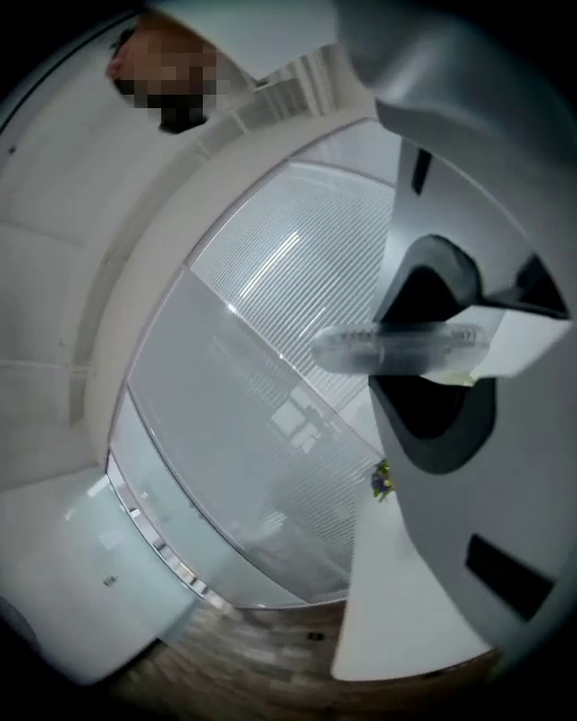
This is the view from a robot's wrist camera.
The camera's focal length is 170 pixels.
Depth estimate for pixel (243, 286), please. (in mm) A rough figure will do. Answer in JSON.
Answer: {"result_mm": 781}
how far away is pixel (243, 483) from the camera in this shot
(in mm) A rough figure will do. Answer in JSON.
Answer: {"result_mm": 708}
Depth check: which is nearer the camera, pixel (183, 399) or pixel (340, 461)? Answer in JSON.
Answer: {"result": "pixel (340, 461)"}
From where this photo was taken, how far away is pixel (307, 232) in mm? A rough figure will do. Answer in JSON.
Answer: {"result_mm": 697}
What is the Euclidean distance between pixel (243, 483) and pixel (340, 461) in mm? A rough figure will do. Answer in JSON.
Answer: {"result_mm": 486}
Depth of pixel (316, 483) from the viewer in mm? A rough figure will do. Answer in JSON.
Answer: {"result_mm": 614}
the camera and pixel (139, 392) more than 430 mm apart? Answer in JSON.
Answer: {"result": true}
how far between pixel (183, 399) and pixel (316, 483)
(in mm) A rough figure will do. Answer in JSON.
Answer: {"result_mm": 809}
